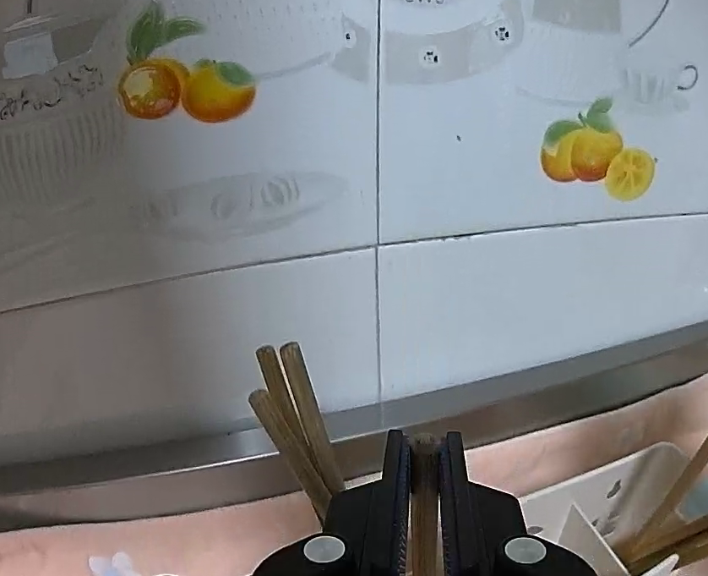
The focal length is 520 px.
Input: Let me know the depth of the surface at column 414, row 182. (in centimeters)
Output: About 27.5 cm.
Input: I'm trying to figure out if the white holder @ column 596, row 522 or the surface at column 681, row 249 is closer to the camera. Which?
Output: The white holder @ column 596, row 522.
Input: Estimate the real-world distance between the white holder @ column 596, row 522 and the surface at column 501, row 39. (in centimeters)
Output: About 27.2 cm.
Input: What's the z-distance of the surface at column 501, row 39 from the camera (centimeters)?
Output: About 24.8 cm.
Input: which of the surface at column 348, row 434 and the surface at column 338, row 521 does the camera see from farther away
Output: The surface at column 348, row 434.
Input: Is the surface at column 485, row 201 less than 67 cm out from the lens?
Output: Yep.
